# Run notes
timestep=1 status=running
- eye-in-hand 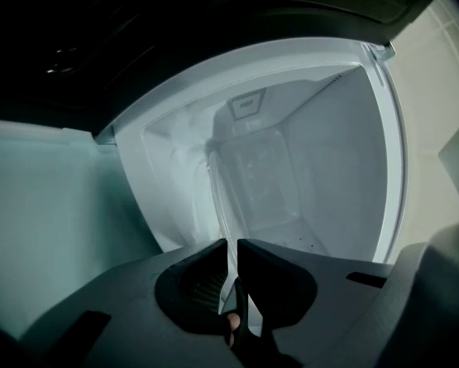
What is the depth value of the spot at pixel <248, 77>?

I'd say 0.059 m.

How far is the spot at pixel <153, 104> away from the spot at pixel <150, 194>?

Roughly 0.066 m in a straight line.

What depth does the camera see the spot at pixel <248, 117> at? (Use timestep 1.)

0.245 m or so.

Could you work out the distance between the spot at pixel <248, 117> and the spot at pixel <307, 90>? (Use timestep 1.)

I'd say 0.150 m.

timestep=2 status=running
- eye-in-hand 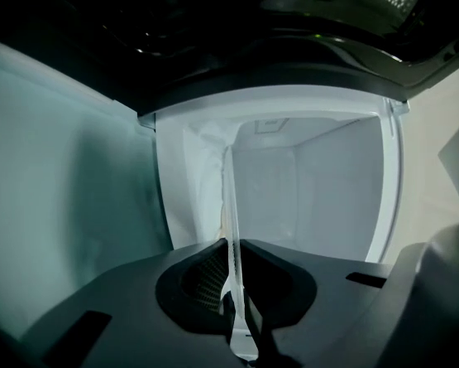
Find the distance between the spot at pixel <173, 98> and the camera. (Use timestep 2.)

Estimated at 0.070 m.

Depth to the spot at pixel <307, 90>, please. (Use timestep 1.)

Depth: 0.107 m.

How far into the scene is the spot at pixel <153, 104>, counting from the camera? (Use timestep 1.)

0.067 m.

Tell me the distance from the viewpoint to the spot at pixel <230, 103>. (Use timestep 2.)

I'd say 0.083 m.

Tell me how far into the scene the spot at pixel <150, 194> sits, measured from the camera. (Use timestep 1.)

Approximately 0.088 m.

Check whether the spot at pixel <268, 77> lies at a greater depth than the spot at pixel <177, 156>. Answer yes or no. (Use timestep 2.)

No

